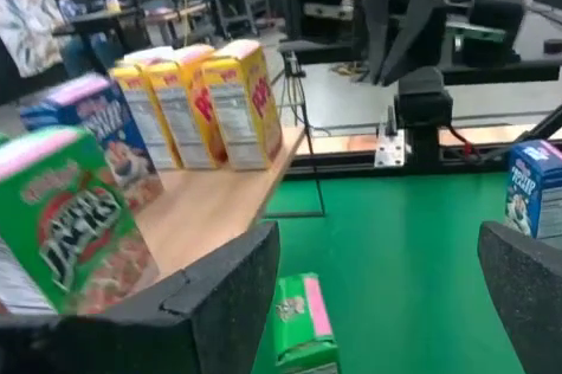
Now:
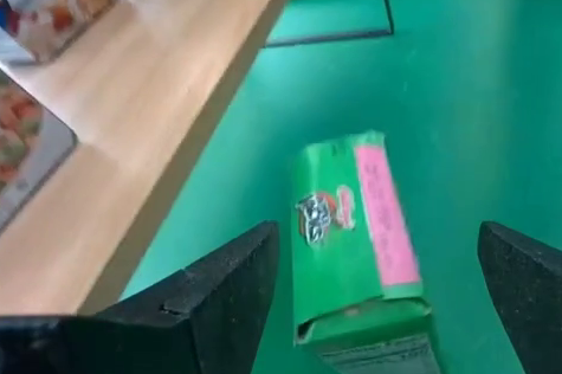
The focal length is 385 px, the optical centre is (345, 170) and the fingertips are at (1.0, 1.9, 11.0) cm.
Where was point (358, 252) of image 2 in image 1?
[305, 321]
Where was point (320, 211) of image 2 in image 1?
[288, 306]
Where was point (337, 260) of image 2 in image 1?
[295, 326]
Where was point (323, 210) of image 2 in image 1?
[289, 306]
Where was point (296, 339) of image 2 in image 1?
[277, 362]
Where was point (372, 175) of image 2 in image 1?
[311, 291]
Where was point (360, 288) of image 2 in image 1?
[305, 336]
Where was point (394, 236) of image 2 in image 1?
[321, 315]
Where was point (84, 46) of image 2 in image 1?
[144, 220]
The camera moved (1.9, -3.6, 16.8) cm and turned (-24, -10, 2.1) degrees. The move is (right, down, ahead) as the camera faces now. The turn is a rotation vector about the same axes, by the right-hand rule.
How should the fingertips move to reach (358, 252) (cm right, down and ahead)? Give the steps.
Match in image 1: (305, 321)
Lens distortion: small
With the camera's turn undone = (305, 321) rotated by (24, 10, -2.1) degrees = (376, 152)
Disparity in y = 152 - 252 = -100 px
Pixels from centre = 152 - 170 = -18 px
Depth = (focal length × move down - pixels from centre × move ahead) / disparity = (385 × (-3.6) - (-18) × 16.8) / (-100) = (-1386 - (-302.4)) / (-100) = -1083.6 / (-100) = 10.8 cm
Right of the camera = (x - centre x) × depth / focal length = (358 - 345) × 10.8 / 385 = 0.4 cm
Down from the camera = (y - centre y) × depth / focal length = (252 - 170) × 10.8 / 385 = 2.3 cm
Offset = (right, down, depth) - fingertips = (0.4, 2.3, 10.8) - (1.0, 1.9, 11.0) = (-0.6, 0.4, -0.2) cm
Is that point where the fingertips would close? yes
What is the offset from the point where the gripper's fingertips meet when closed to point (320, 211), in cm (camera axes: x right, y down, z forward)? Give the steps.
Match in image 1: (288, 306)
Lens distortion: small
With the camera's turn undone = (288, 306) rotated by (24, 10, -2.1) degrees = (360, 139)
Disparity in y = 139 - 211 = -72 px
Pixels from centre = 139 - 170 = -31 px
Depth = (focal length × move down - pixels from centre × move ahead) / disparity = (385 × (-3.6) - (-31) × 16.8) / (-72) = (-1386 - (-520.8)) / (-72) = -865.2 / (-72) = 12.0 cm
Right of the camera = (x - centre x) × depth / focal length = (320 - 345) × 12.0 / 385 = -0.8 cm
Down from the camera = (y - centre y) × depth / focal length = (211 - 170) × 12.0 / 385 = 1.3 cm
Offset = (right, down, depth) - fingertips = (-0.8, 1.3, 12.0) - (1.0, 1.9, 11.0) = (-1.8, -0.6, 1.0) cm
Is that point where the fingertips would close? maybe
